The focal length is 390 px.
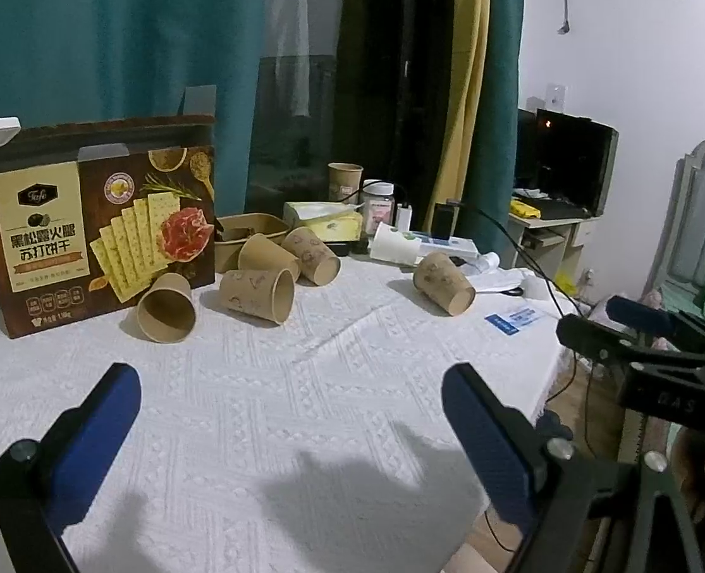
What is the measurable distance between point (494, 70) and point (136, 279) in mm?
1177

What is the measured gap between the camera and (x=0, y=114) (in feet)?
1.03

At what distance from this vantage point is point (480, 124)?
114.9cm

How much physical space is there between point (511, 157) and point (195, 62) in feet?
3.34

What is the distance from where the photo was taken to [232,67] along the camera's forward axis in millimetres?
527

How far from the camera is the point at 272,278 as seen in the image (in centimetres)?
48.6

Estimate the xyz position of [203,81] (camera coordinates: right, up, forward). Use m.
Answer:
(-0.229, 0.326, 0.524)

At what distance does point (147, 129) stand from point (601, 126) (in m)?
1.93

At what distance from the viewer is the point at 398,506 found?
292 millimetres

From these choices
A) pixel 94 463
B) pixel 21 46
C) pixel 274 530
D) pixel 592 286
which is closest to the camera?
pixel 94 463

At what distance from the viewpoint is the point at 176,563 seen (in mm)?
206

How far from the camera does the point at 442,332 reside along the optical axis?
54.8cm

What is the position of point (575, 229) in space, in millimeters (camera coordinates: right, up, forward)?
(1070, 240, 1613)

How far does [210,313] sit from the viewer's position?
1.678 ft

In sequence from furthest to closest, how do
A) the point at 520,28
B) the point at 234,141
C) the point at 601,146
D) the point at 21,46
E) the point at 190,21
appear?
1. the point at 601,146
2. the point at 520,28
3. the point at 234,141
4. the point at 190,21
5. the point at 21,46

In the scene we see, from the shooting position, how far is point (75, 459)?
0.216 ft

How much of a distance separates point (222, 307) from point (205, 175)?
0.19 metres

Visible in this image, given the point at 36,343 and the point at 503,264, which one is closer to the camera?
the point at 36,343

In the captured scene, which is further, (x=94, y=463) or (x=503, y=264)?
(x=503, y=264)

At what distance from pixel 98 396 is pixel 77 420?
0.038ft

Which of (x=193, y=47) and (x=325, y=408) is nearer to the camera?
(x=325, y=408)

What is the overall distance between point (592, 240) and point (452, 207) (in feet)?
5.33

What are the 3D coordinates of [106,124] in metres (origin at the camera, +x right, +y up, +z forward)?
(-0.289, 0.193, 0.366)
